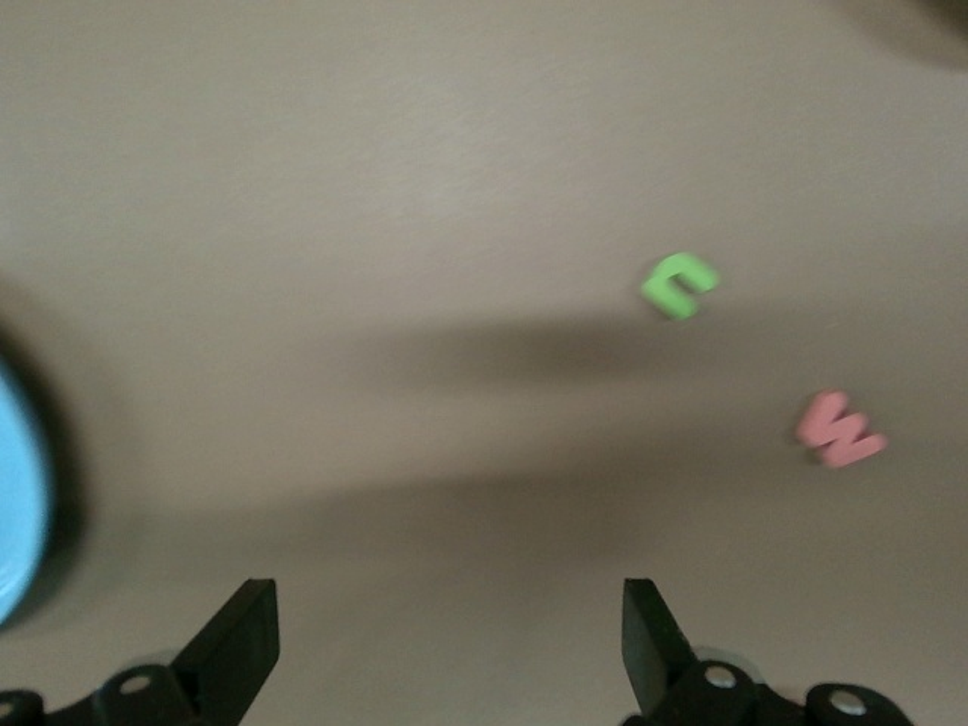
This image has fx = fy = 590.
The arm's lateral step to align the jaws with the blue plate located at (24,465) is 20 cm left.
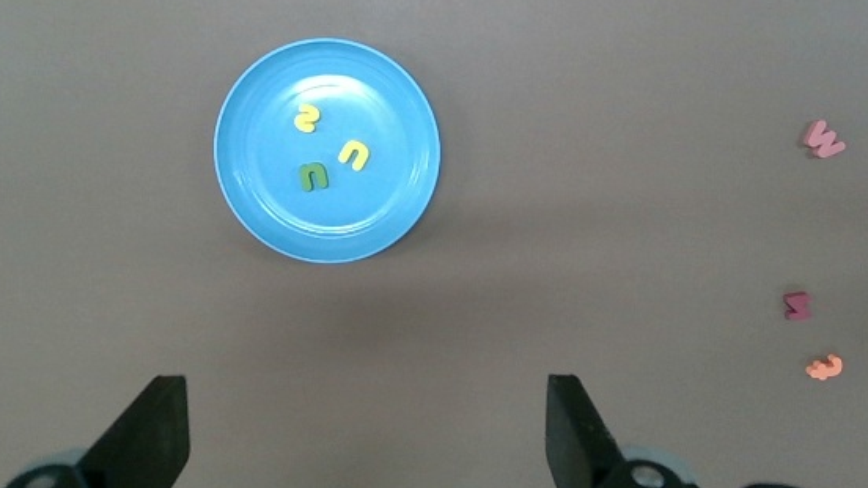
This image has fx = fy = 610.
The arm's lateral step to align the jaws with the blue plate located at (327,142) is 6 cm left.
